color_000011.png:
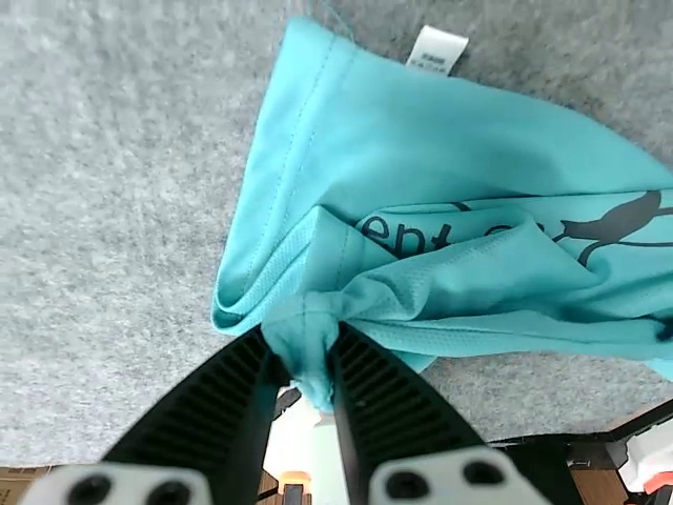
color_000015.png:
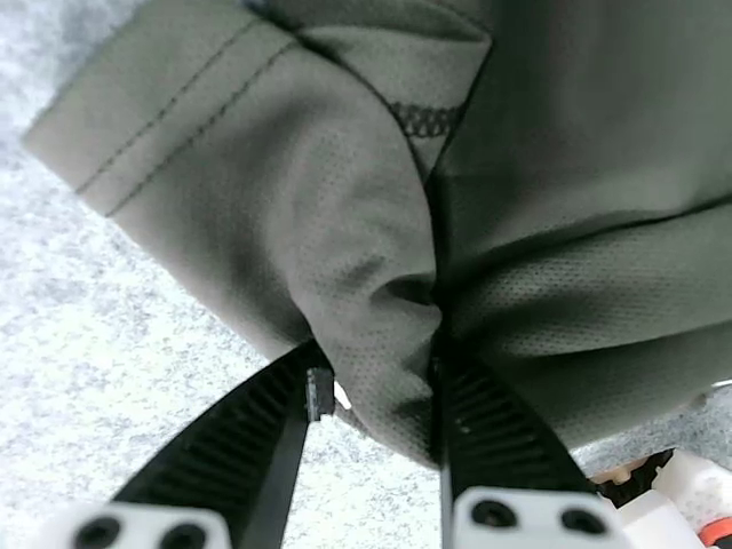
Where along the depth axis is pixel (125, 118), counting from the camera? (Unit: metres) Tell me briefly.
It's 0.097 m away.

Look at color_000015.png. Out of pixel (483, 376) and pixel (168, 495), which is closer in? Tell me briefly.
Pixel (168, 495) sits closer.

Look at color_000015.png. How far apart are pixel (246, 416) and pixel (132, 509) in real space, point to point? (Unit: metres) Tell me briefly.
Close to 0.027 m.

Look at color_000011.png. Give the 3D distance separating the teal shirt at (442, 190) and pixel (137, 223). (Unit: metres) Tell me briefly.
Approximately 0.114 m.

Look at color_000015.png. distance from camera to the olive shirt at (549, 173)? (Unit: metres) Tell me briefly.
That's 0.123 m.

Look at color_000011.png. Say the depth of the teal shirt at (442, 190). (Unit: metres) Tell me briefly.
0.169 m or so.

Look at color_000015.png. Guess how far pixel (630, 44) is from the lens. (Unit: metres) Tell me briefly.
It's about 0.111 m away.

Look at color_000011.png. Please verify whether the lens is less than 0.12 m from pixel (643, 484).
nope

